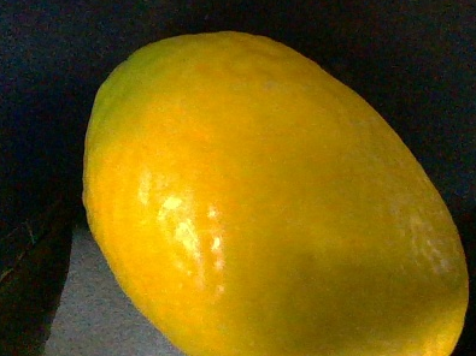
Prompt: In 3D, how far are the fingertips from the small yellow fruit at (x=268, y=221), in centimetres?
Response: I'd put it at 3.3 centimetres.

